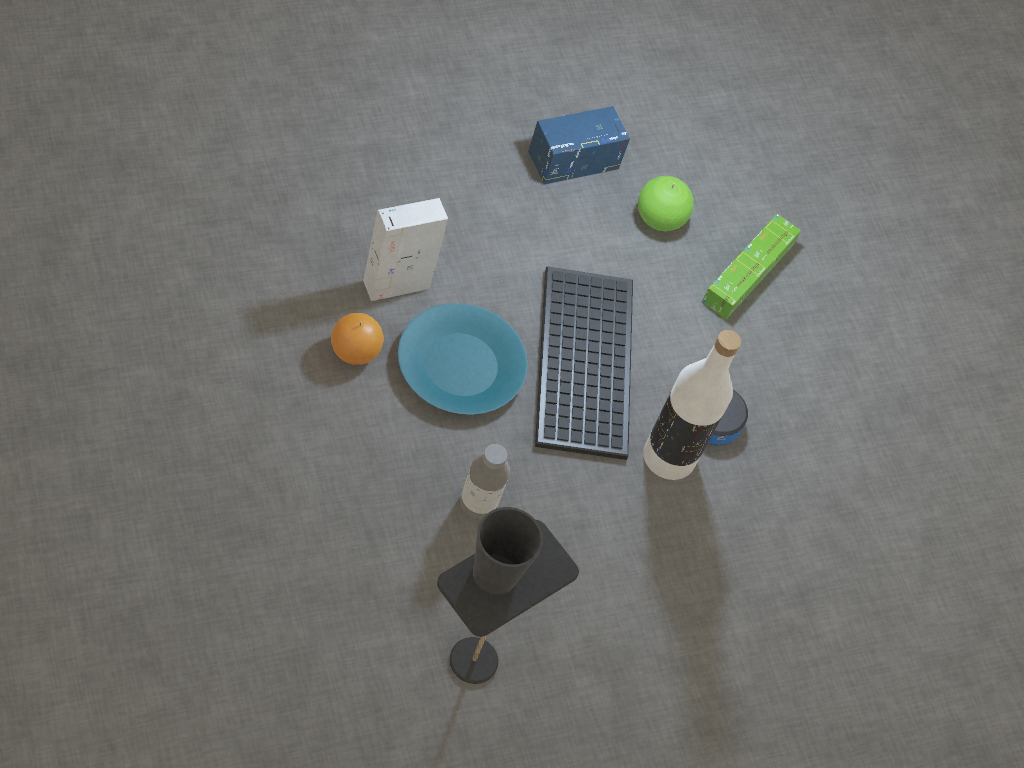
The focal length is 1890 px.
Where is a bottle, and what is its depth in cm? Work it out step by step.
Pixel: (692, 411)
Edges: (671, 391), (721, 416)
Size in pixels = √((721 − 671)² + (416 − 391)²) = 56 px
Real size ≈ 7.3 cm
Distance from the camera = focal length × real size ÷ size in pixels = 1890 × 7.3 ÷ 56 = 246.4 cm
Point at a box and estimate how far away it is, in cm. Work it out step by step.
Pixel: (578, 145)
Edges: (530, 154), (627, 134)
Size in pixels = √((627 − 530)² + (154 − 134)²) = 99 px
Real size ≈ 14.9 cm
Distance from the camera = focal length × real size ÷ size in pixels = 1890 × 14.9 ÷ 99 = 284.5 cm
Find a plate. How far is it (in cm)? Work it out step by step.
Pixel: (462, 358)
Edges: (398, 358), (526, 358)
Size in pixels = 526 − 398 = 128 px
Real size ≈ 18.1 cm
Distance from the camera = focal length × real size ÷ size in pixels = 1890 × 18.1 ÷ 128 = 267.3 cm
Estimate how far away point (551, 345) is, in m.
2.679
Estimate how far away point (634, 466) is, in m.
2.617
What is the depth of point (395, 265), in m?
2.622
